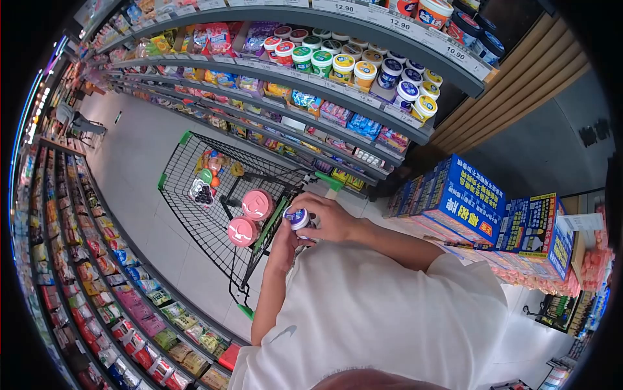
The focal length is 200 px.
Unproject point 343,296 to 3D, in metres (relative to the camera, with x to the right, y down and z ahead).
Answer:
(0.041, 0.134, 0.261)

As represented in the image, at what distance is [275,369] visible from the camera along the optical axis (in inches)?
7.17

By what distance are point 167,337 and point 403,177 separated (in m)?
1.913

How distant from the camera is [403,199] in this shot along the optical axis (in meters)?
0.956

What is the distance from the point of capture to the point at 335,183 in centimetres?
57.7

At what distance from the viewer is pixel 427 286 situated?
21.1cm

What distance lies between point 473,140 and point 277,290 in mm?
948

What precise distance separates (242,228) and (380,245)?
0.703 metres

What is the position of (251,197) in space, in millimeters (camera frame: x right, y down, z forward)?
(-302, -19, 920)

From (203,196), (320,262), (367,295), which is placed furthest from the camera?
(203,196)

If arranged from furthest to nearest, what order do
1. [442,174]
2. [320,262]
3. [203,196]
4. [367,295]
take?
1. [203,196]
2. [442,174]
3. [320,262]
4. [367,295]

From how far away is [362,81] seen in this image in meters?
0.413

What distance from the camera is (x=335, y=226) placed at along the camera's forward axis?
0.382 meters

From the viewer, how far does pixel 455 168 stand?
55.9 cm

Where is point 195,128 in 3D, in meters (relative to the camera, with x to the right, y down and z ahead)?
(-1.107, -0.684, 1.520)

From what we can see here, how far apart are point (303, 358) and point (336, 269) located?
179 millimetres

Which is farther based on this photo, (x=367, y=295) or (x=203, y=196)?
(x=203, y=196)

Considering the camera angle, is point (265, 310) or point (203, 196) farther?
point (203, 196)

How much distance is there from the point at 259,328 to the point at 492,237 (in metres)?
0.825

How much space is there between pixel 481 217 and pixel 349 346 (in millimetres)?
680

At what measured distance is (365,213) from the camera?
4.778 ft

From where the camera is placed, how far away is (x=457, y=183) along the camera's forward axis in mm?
555
